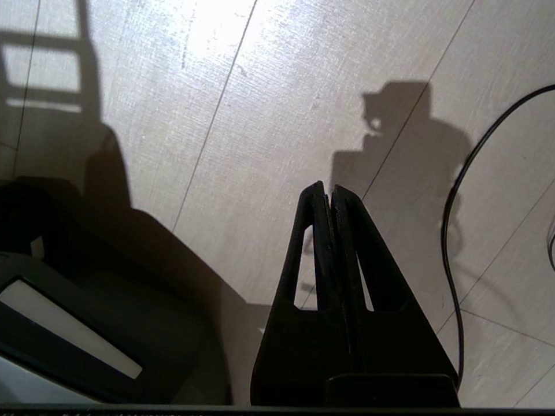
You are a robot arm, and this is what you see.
**Question:** Tell me which of pixel column 392, row 86 and pixel column 395, row 237 is more distant from the lens.
**Answer:** The farther one is pixel column 395, row 237.

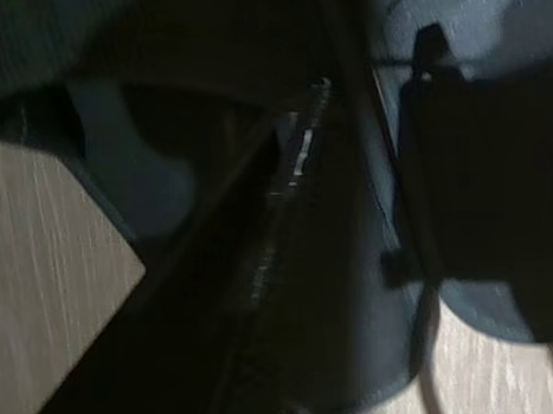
**Question:** Tell me which of pixel column 396, row 347 and pixel column 516, row 79 is more distant from the lens.
**Answer:** The farther one is pixel column 396, row 347.

